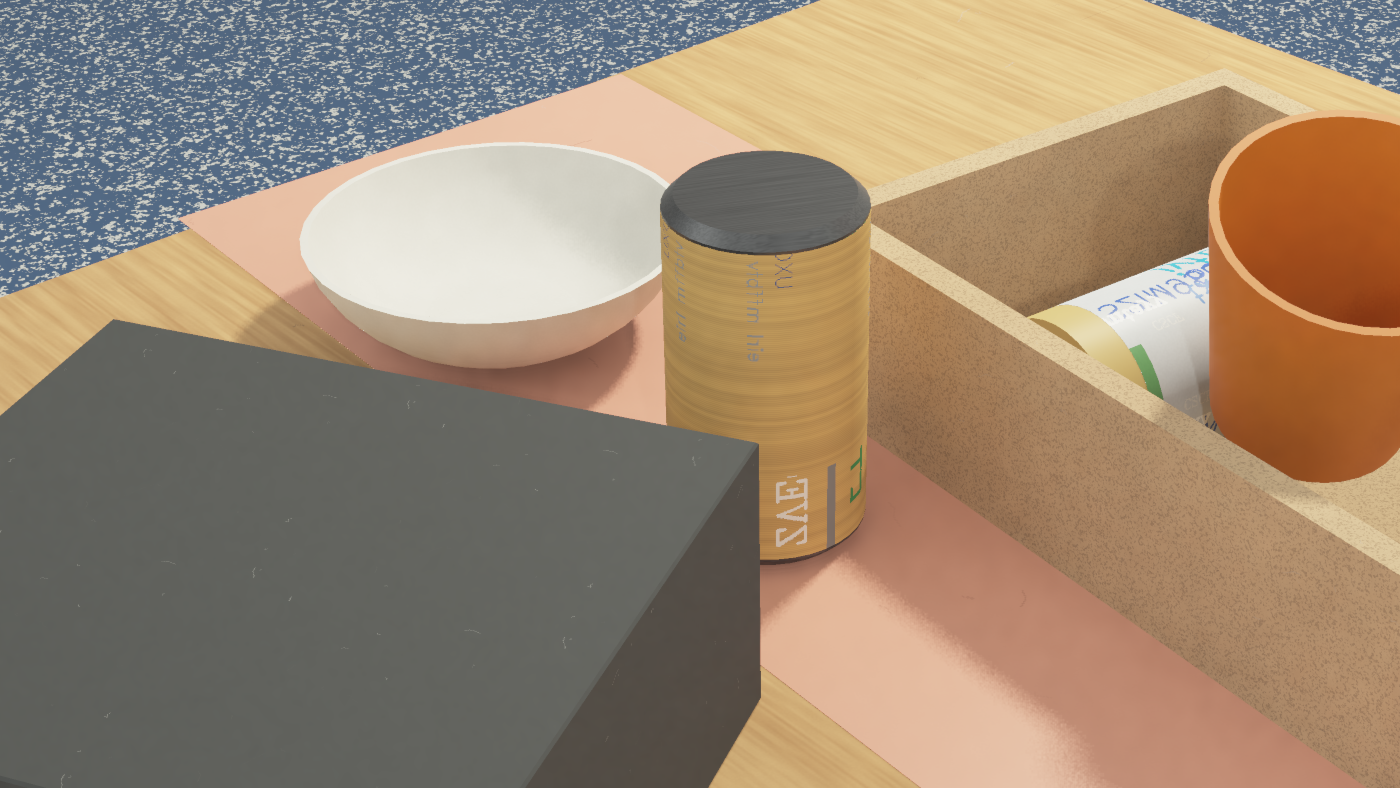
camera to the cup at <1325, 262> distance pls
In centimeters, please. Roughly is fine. 81 cm
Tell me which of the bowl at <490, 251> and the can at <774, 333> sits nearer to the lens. the can
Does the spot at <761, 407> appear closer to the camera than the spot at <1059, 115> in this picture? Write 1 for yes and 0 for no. 1
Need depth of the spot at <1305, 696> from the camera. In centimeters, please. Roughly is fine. 73 cm
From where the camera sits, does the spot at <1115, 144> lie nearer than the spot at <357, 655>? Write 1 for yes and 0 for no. 0
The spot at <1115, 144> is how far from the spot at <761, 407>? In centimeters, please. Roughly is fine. 22 cm
